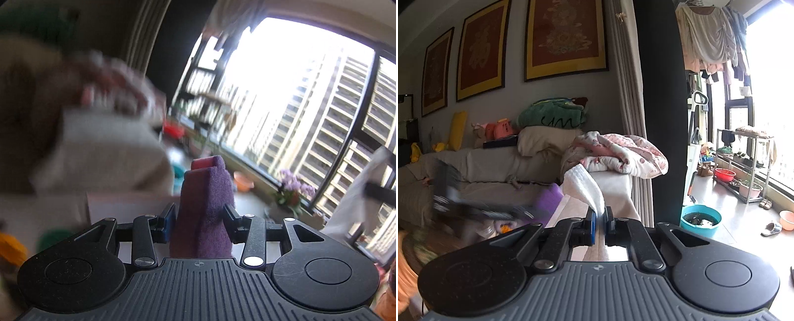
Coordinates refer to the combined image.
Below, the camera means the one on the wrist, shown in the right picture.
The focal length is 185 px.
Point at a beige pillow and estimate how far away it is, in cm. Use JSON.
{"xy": [544, 140], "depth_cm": 112.2}
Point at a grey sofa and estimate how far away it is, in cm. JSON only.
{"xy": [492, 168], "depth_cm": 129.3}
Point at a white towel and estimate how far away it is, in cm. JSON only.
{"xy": [582, 186], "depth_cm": 12.3}
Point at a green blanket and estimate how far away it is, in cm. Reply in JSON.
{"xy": [554, 114], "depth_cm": 112.1}
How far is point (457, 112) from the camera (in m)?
1.480
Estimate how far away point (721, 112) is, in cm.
261.8
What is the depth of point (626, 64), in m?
0.884
